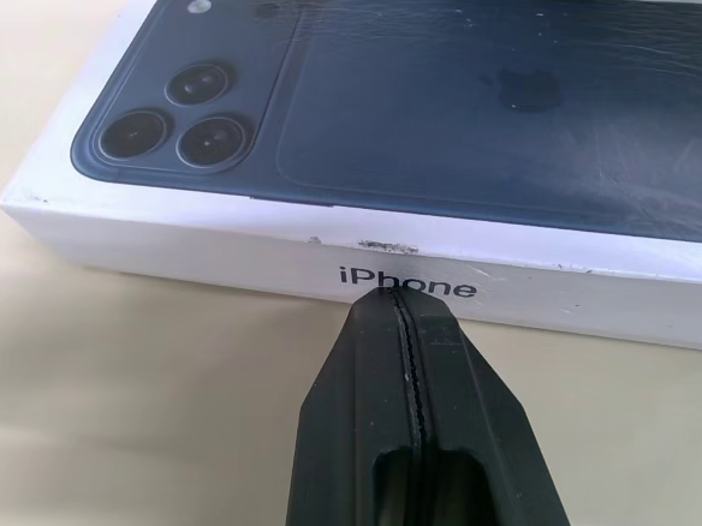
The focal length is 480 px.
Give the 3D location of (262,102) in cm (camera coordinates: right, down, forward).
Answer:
(-2.0, -3.7, 10.9)

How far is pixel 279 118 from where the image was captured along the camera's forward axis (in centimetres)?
10.7

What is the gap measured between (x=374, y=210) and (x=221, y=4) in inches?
3.24

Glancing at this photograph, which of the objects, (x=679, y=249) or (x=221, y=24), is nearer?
(x=679, y=249)

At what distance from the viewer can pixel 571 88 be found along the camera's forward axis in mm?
106

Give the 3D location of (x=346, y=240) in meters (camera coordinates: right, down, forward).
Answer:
(-0.001, -0.004, 0.089)

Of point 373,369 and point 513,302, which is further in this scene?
point 513,302

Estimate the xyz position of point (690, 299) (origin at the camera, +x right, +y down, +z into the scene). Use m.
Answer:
(0.064, 0.007, 0.089)

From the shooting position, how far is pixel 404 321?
7.8 centimetres

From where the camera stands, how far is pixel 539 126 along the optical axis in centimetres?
10.1

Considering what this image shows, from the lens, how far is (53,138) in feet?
0.352

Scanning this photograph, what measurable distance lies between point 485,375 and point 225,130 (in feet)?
0.249

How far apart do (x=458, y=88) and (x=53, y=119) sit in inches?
3.75

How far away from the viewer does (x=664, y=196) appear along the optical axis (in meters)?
0.091

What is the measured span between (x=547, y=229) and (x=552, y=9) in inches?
2.73

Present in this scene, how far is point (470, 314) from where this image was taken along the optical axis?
107 millimetres

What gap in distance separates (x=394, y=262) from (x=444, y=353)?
1.01 inches

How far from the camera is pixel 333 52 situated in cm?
11.6

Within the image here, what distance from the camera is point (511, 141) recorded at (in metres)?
0.099

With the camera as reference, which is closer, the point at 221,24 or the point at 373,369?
the point at 373,369

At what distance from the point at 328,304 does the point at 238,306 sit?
0.076ft
